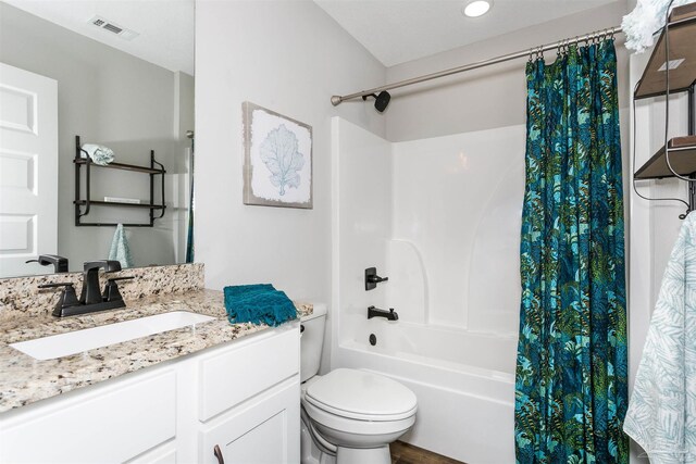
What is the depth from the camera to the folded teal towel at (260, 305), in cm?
104.9
